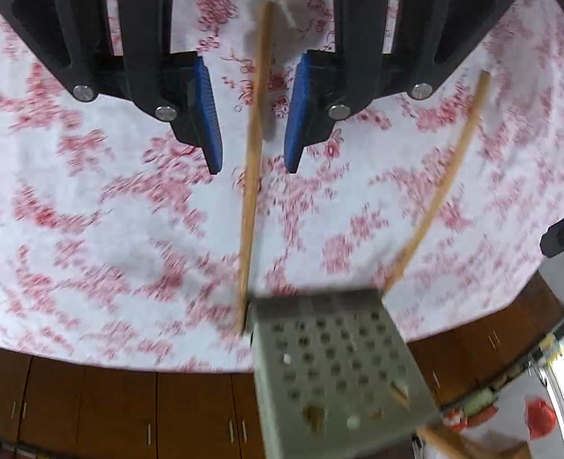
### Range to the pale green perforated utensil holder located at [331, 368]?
18.8 cm

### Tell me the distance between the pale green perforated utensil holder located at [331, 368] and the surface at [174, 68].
20.5 cm

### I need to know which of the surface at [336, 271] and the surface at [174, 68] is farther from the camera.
the surface at [336, 271]

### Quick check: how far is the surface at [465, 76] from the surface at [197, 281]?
25.2 cm

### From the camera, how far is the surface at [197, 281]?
20.5 cm

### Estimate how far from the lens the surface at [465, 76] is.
13.9 cm

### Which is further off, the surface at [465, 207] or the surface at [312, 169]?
the surface at [465, 207]

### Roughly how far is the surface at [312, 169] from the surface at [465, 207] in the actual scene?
16.6 cm

